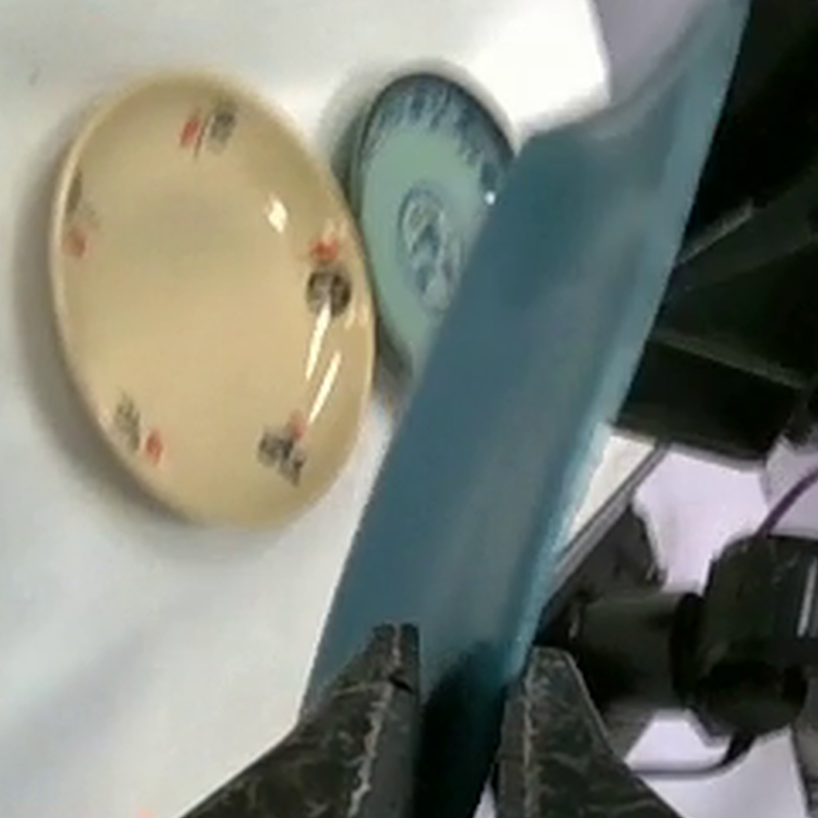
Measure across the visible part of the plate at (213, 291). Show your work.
True size ≈ 15.0 cm
Opposite edges: (167, 76), (257, 527)
Size in pixels = √((257 - 167)² + (527 - 76)²) = 460 px
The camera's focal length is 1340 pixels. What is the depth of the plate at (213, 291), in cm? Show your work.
Distance = focal length × true size / size in pixels = 1340 × 15.0 / 460 = 43.7 cm
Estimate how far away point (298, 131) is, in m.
0.51
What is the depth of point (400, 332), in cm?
54.6
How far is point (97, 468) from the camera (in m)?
0.41
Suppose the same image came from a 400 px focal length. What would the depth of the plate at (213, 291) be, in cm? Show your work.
Distance = focal length × true size / size in pixels = 400 × 15.0 / 460 = 13.0 cm
